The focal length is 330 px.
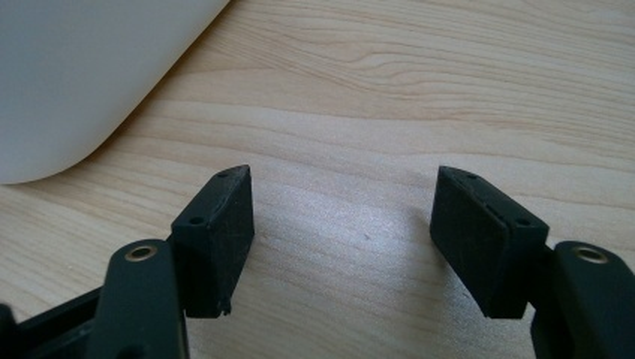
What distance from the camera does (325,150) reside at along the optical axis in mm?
122

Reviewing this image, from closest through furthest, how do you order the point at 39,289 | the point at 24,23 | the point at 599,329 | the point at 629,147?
the point at 599,329 < the point at 24,23 < the point at 39,289 < the point at 629,147

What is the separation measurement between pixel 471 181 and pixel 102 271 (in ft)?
0.361

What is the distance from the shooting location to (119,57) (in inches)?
4.11

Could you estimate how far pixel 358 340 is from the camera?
0.091 meters

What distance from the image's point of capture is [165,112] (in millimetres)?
130

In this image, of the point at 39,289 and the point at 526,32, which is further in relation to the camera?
the point at 526,32

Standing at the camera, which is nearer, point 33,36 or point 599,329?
point 599,329

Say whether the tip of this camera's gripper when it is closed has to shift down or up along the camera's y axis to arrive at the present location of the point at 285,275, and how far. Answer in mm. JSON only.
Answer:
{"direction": "down", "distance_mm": 23}

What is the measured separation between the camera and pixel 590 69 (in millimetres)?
144

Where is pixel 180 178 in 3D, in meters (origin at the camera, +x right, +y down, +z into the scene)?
(-0.049, 0.000, 0.116)

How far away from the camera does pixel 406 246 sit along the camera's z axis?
104mm

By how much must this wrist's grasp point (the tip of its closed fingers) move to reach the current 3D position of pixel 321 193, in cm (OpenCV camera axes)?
(-0.7, -0.2, 0.1)

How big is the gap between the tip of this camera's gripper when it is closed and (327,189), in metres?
0.006

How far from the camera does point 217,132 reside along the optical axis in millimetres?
126

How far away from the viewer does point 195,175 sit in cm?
11.7

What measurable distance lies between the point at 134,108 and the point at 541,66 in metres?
0.172

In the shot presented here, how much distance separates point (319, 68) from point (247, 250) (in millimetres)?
86

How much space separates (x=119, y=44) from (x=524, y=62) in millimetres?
163

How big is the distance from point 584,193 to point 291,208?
0.103 m

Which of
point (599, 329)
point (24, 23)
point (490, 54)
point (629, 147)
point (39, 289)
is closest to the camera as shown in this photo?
point (599, 329)

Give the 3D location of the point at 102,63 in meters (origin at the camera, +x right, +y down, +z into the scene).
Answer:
(-0.066, -0.036, 0.100)

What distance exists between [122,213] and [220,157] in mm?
38

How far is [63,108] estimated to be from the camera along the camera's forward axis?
0.096 meters

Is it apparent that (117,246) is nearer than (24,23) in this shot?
No

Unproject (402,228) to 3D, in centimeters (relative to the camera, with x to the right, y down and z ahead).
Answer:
(2.8, 1.6, 10.7)

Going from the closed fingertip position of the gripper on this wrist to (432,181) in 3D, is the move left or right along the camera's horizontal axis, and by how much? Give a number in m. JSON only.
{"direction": "right", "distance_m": 0.032}
